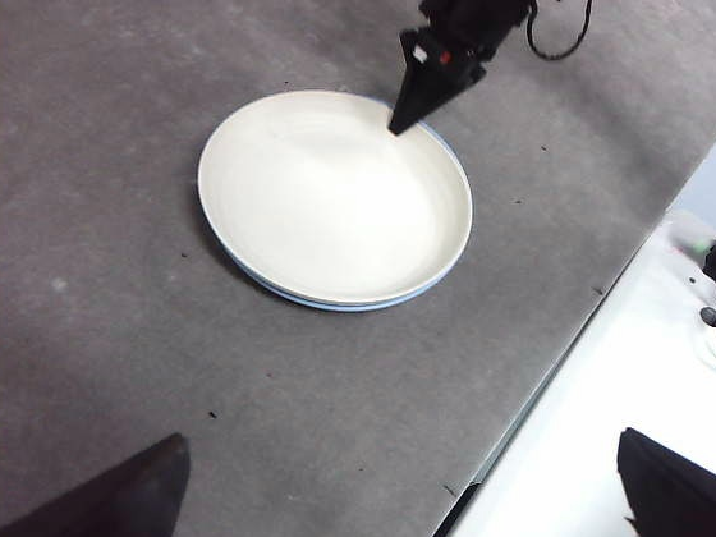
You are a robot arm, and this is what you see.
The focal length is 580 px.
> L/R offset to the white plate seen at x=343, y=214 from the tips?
51mm left
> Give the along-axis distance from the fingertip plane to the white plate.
351mm
